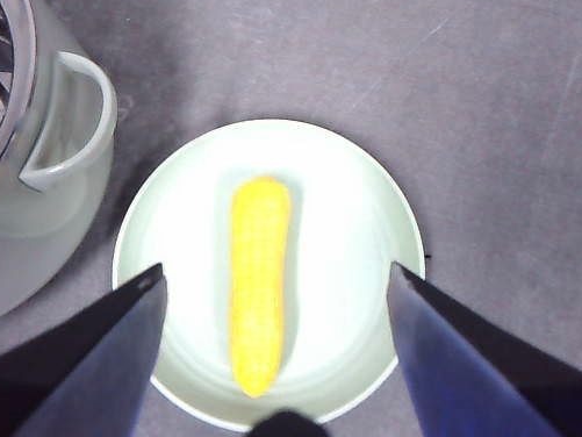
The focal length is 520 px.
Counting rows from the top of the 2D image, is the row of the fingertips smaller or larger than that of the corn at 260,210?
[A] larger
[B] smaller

A

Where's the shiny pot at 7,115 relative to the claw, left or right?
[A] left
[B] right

A

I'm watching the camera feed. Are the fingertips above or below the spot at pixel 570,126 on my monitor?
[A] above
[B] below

B

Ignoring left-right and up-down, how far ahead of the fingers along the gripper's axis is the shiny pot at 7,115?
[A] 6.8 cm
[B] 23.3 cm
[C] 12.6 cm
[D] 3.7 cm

C

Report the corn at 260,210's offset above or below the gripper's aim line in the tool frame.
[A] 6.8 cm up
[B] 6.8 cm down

B

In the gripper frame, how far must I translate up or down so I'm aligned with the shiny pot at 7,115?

0.9 cm up.

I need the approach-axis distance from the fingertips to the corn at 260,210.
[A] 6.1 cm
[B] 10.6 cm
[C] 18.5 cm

C

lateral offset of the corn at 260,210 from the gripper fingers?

1.1 cm to the left.

